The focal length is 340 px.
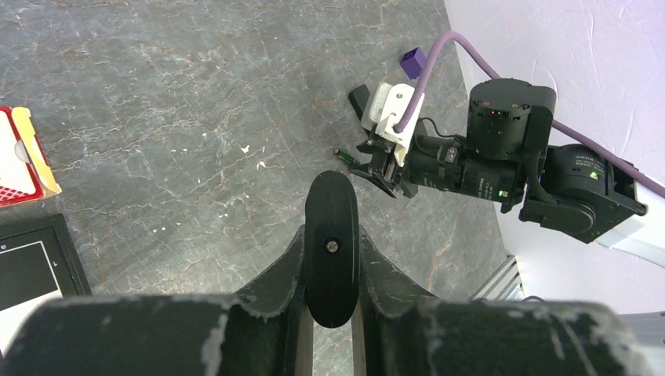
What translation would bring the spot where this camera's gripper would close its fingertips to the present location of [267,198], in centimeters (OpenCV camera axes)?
(-7.7, -0.8, 23.1)

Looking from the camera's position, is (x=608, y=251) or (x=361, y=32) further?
(x=608, y=251)

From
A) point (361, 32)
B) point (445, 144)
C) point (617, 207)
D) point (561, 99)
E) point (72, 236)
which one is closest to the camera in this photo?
point (72, 236)

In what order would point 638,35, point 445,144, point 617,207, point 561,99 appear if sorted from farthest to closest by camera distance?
point 561,99, point 638,35, point 445,144, point 617,207

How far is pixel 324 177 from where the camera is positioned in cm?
9.1

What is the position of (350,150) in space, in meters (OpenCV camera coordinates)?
(0.017, -0.055, 0.485)

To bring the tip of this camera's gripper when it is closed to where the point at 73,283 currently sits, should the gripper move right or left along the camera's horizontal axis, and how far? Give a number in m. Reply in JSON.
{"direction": "left", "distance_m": 0.186}

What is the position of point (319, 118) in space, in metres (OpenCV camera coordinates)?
(-0.024, -0.094, 0.451)

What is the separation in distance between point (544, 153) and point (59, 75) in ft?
1.343

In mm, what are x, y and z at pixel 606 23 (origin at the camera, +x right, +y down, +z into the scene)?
(498, -307, 622)

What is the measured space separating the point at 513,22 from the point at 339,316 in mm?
831

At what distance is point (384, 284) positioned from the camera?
0.274 feet

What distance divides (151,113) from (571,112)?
0.753 m

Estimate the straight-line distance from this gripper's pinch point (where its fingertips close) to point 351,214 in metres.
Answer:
0.059

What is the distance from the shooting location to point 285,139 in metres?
0.408

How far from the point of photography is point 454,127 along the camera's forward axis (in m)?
0.715

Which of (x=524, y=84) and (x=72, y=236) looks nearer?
(x=72, y=236)

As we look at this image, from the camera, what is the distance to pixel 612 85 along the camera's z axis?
2.082 ft

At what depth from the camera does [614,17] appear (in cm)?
61.4

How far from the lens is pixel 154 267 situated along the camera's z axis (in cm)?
29.3

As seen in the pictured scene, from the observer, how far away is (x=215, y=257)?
330 mm

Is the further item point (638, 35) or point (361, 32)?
point (638, 35)

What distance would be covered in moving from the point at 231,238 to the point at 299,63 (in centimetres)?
24.3

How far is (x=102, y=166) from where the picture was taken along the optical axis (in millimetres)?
277

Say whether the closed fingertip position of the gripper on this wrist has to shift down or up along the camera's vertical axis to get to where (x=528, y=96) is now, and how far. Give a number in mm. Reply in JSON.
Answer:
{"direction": "up", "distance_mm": 96}

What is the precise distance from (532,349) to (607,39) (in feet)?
2.699

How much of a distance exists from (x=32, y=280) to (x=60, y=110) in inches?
5.12
